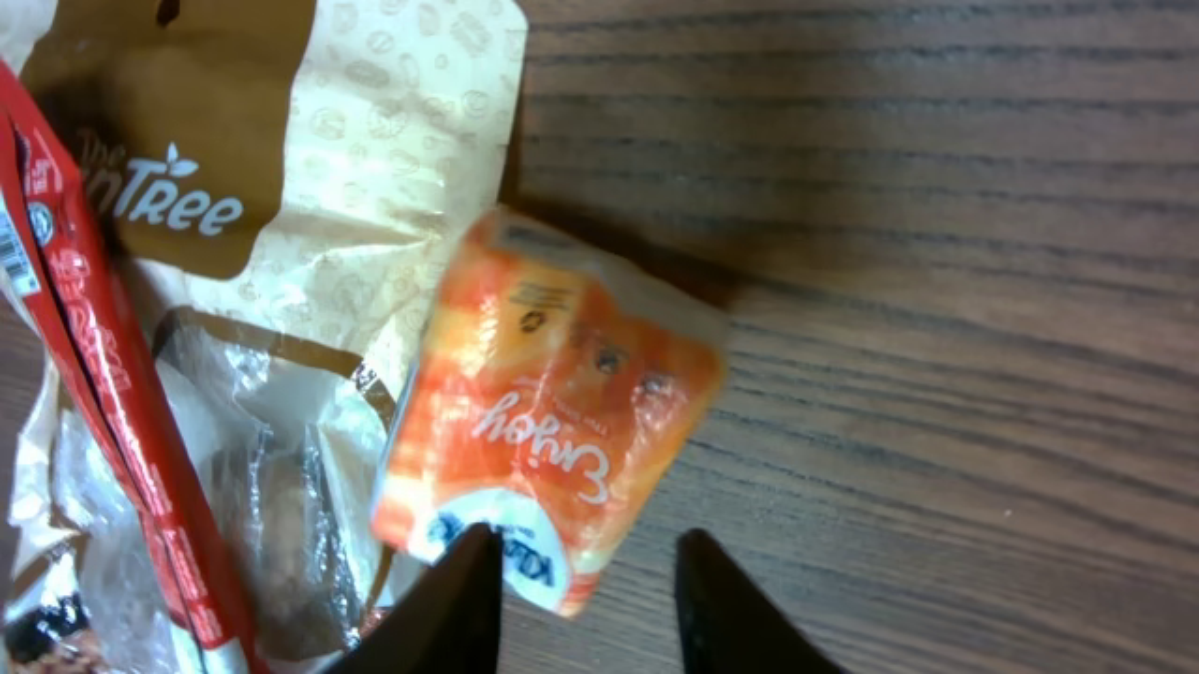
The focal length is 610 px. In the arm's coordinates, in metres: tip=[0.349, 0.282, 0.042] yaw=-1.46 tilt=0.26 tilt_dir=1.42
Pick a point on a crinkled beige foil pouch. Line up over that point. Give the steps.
Crinkled beige foil pouch: pixel (285, 128)
Where the gripper would land: (602, 531)
Gap right in the picture ≈ -0.073 m
Gap up in the picture ≈ 0.062 m
Picture right, in the arm's axes = (cos(yaw), sin(yaw)) = (cos(-1.46), sin(-1.46)) = (0.111, -0.994)
Picture up, in the arm's axes = (-sin(yaw), cos(yaw)) = (0.994, 0.111)
Move = gap right × picture right + gap up × picture up = -0.073 × (0.111, -0.994) + 0.062 × (0.994, 0.111) = (0.054, 0.079) m
New position = tip + move = (0.349, 0.282) + (0.054, 0.079) = (0.403, 0.361) m
Distance to move = √(0.054² + 0.079²) = 0.096 m
Lined up to begin with (within 0.02 m)? 0.096 ≥ 0.02, so no
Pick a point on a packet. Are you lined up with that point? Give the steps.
Packet: pixel (564, 384)
Where the gripper would land: (602, 531)
Gap right in the picture ≈ -0.007 m
Gap up in the picture ≈ 0.025 m
Picture right, in the arm's axes = (cos(yaw), sin(yaw)) = (cos(-1.46), sin(-1.46)) = (0.111, -0.994)
Picture up, in the arm's axes = (-sin(yaw), cos(yaw)) = (0.994, 0.111)
Move = gap right × picture right + gap up × picture up = -0.007 × (0.111, -0.994) + 0.025 × (0.994, 0.111) = (0.024, 0.010) m
New position = tip + move = (0.349, 0.282) + (0.024, 0.010) = (0.373, 0.292) m
Distance to move = √(0.024² + 0.010²) = 0.026 m
Lined up (within 0.02 m)? 0.026 ≥ 0.02, so no
